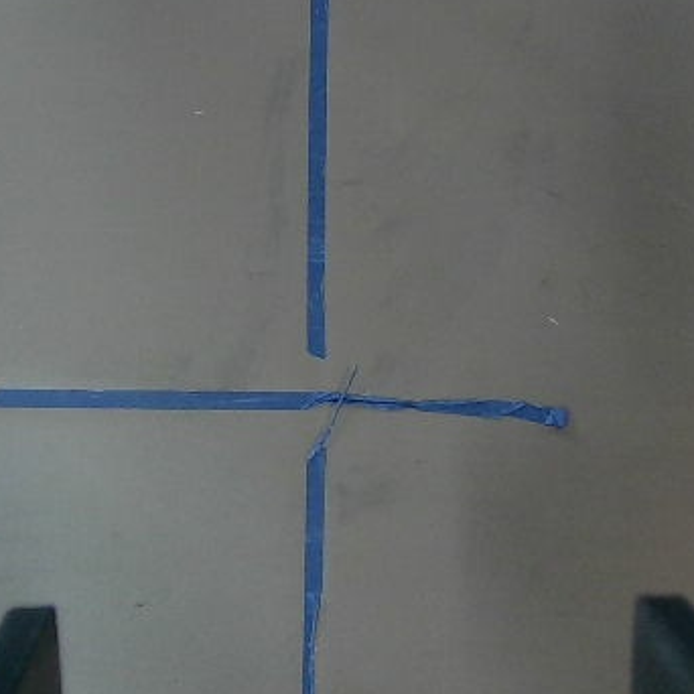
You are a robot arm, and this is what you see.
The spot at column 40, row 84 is 0.0 centimeters above the table.
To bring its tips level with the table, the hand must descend 35.2 centimeters.
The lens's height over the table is 51.6 centimeters.
